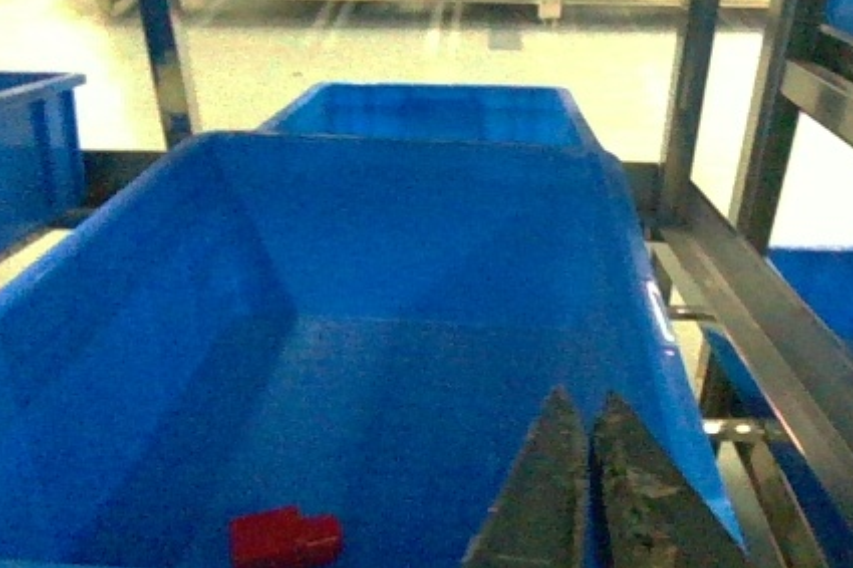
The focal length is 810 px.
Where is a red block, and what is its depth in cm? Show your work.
Location: (283, 540)
Endpoints: (229, 540), (342, 540)
Apparent size = 342 − 229 = 113 px
True size ≈ 6.1 cm
Distance from the camera = focal length × true size ÷ apparent size = 810 × 6.1 ÷ 113 = 43.7 cm
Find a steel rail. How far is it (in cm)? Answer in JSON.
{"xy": [795, 360], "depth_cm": 70.7}
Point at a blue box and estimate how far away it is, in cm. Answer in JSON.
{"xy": [155, 340], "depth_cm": 52.6}
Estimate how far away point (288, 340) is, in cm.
65.3
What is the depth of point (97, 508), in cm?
45.3
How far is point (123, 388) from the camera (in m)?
0.484
